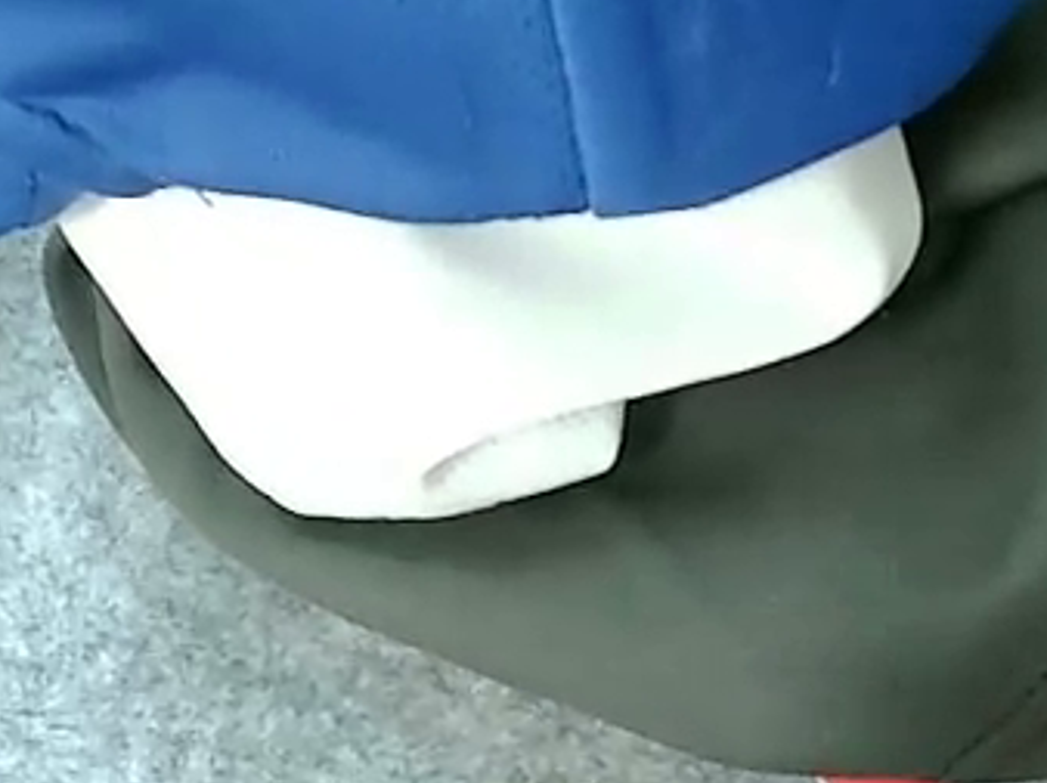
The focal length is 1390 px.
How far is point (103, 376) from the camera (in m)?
0.177
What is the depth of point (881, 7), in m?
0.127
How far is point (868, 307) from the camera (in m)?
0.151
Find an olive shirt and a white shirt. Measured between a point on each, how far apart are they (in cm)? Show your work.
Olive shirt: at (1033, 441), depth ≈ 15.2 cm
White shirt: at (478, 320), depth ≈ 14.8 cm
Offset across the image ≈ 6.1 cm
Depth offset = 15.2 − 14.8 = 0.4 cm
Straight-line distance = √(offset across the image² + depth offset²) = √(6.1² + 0.4²) = 6.1 cm
